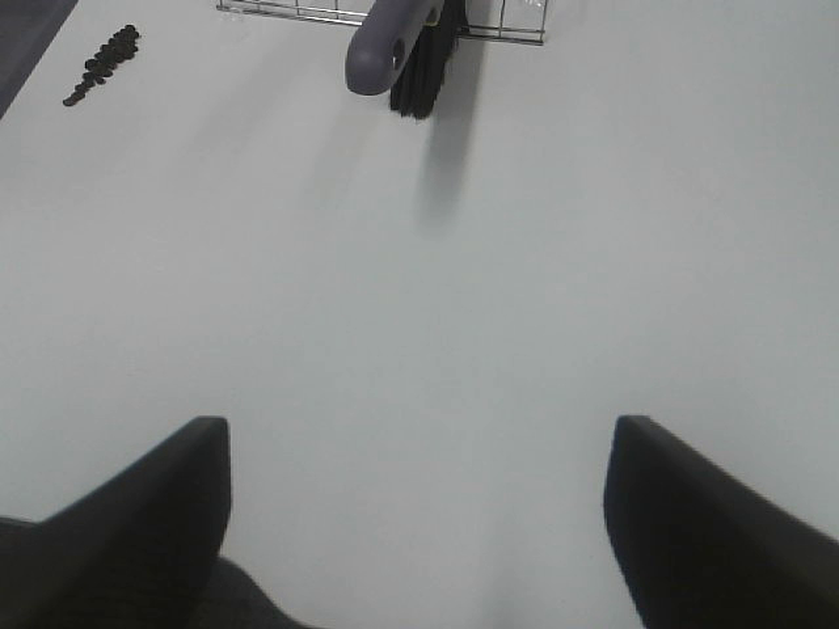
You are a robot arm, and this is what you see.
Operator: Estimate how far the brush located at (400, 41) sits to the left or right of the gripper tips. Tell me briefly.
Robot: Around 0.5 cm to the left.
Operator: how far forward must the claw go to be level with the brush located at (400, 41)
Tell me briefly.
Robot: Still 29.6 cm.
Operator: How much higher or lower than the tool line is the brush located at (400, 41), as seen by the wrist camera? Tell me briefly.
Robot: 7.2 cm up in the wrist view.
